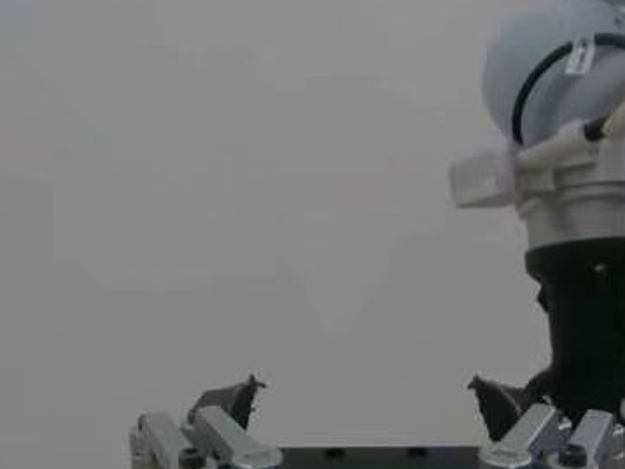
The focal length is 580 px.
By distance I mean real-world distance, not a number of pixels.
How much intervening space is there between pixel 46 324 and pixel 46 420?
0.101 meters

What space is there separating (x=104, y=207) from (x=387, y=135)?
1.026 feet

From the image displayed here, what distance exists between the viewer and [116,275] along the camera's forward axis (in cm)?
61.5

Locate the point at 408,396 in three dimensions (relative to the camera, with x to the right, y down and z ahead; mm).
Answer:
(103, 174, 608)

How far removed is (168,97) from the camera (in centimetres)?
62.1

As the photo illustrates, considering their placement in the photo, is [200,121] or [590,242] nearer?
[590,242]

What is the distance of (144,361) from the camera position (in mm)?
611

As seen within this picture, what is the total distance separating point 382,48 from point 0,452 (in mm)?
592

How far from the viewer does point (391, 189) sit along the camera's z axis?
631mm

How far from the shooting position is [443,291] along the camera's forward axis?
62.0cm

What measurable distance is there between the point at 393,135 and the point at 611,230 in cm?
34.6

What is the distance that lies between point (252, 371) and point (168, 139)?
0.262 metres

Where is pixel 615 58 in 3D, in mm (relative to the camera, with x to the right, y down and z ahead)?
(162, -94, 303)

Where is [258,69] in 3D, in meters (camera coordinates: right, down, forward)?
(-0.058, -0.176, 0.627)

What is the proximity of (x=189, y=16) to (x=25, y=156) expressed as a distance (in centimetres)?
22.6

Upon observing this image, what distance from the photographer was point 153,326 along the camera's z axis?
61.3 centimetres

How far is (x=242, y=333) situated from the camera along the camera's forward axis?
615mm

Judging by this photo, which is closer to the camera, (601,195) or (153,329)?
(601,195)

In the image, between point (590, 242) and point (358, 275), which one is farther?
point (358, 275)

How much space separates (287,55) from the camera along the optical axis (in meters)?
0.629

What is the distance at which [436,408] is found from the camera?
605 mm
